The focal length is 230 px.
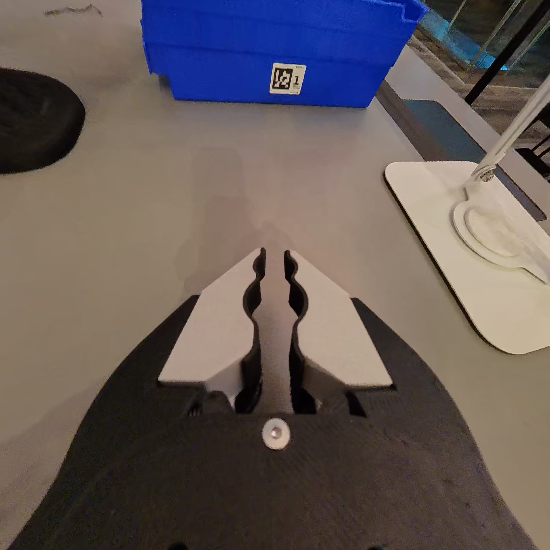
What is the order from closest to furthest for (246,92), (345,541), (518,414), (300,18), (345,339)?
(345,541) < (345,339) < (518,414) < (300,18) < (246,92)

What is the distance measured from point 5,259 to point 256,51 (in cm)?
29.3

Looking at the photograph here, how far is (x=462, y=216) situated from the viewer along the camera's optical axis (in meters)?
0.245

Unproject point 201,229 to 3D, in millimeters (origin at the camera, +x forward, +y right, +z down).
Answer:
(196, -62, -38)

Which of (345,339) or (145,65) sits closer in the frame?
(345,339)

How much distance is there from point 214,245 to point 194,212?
39mm

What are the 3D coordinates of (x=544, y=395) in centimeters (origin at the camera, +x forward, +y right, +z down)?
(17.7, 20.7, 9.3)

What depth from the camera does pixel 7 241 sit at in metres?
0.165

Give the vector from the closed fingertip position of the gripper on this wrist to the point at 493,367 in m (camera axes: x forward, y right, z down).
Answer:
(0.028, 0.171, 0.087)

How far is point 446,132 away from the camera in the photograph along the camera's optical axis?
344mm

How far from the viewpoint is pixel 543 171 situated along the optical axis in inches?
61.95

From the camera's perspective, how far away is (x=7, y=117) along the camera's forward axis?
191 millimetres

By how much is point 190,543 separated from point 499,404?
0.744 feet

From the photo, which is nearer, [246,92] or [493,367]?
[493,367]

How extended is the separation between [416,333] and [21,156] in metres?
0.346

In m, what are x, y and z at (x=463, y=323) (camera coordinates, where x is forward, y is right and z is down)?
(0.195, 0.160, 0.041)

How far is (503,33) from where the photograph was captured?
2628 mm

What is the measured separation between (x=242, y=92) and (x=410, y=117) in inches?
9.98

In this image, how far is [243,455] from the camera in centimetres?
4.6

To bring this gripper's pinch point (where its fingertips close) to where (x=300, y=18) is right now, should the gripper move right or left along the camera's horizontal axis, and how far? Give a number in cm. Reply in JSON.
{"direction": "right", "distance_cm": 2.4}

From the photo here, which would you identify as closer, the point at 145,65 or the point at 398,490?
the point at 398,490

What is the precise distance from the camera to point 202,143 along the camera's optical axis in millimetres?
246

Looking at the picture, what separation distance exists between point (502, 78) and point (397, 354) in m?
4.216

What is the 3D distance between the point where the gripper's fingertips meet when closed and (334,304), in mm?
71

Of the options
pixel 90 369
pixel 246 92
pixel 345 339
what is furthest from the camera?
pixel 246 92

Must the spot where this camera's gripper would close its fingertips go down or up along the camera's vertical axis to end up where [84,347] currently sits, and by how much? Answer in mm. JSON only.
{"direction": "down", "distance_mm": 60}

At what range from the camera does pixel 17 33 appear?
0.280 meters
